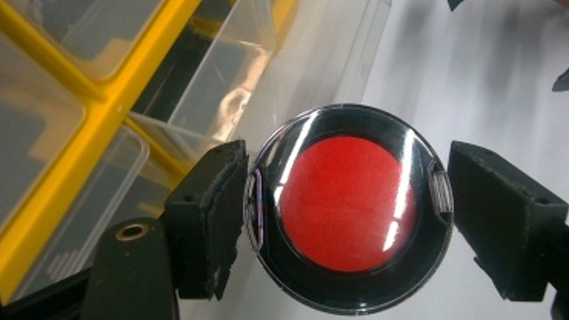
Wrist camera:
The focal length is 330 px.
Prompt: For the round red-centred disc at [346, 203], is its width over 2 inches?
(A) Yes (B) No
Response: B

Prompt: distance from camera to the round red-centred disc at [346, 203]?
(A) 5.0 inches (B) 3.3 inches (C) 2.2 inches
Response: B

